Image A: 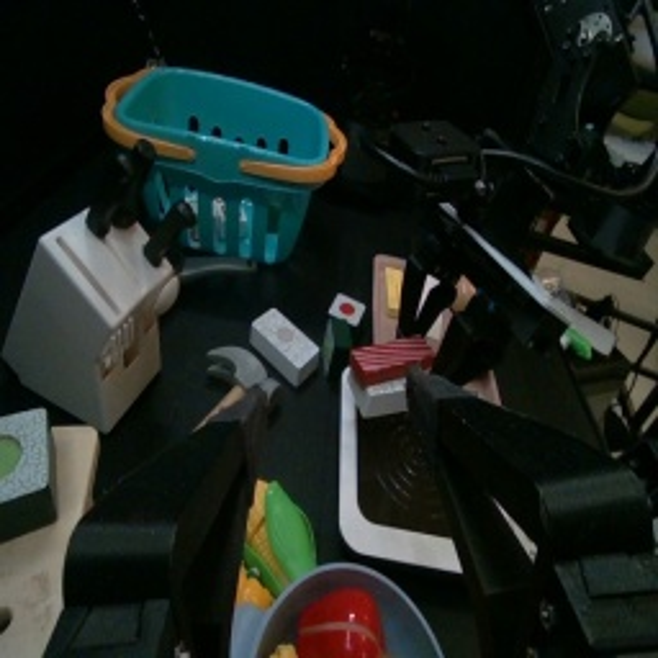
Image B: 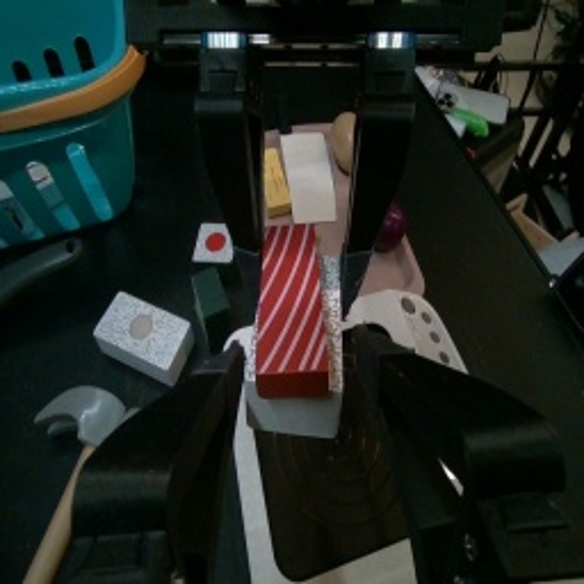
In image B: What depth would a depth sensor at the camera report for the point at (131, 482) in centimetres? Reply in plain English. The depth is 7.0 cm.
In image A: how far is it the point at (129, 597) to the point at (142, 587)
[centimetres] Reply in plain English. Somewhere around 0.3 cm.
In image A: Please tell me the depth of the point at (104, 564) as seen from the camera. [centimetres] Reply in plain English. 6.8 cm, roughly.
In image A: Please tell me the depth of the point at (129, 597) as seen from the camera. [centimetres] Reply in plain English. The point at (129, 597) sits about 6.8 cm away.
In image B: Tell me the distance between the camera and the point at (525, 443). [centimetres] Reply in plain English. That's 7.3 cm.
